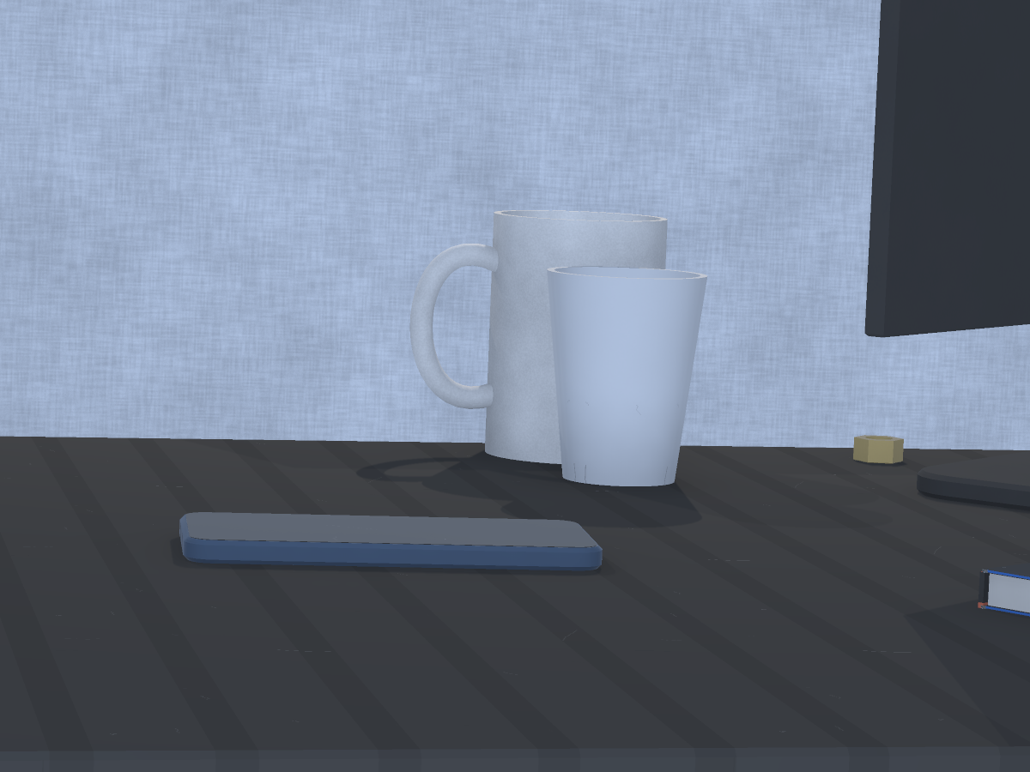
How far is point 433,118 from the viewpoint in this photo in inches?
74.96

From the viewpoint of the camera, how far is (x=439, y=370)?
5.008ft

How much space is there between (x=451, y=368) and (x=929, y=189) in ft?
2.200

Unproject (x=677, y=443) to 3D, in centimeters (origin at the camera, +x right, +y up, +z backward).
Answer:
(6.8, -2.4, -145.8)

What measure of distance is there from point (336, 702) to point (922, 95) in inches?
16.17

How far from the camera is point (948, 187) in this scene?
1.290 metres

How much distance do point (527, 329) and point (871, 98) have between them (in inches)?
19.70

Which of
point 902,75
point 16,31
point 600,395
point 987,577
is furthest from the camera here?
point 16,31

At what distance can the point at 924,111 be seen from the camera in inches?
50.08

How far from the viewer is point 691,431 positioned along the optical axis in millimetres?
1953

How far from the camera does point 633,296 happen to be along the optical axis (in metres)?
1.429

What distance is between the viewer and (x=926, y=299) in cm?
128.5

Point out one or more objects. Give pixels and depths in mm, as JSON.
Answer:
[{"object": "phone", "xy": [387, 541], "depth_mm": 1210}, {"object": "nut", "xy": [878, 449], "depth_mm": 1559}]

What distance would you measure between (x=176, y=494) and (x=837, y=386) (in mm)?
676

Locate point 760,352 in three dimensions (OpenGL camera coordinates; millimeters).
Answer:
(137, 18, -1956)

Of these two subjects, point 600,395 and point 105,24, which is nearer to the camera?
point 600,395

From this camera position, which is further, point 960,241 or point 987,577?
point 960,241

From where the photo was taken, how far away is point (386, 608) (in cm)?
112.1
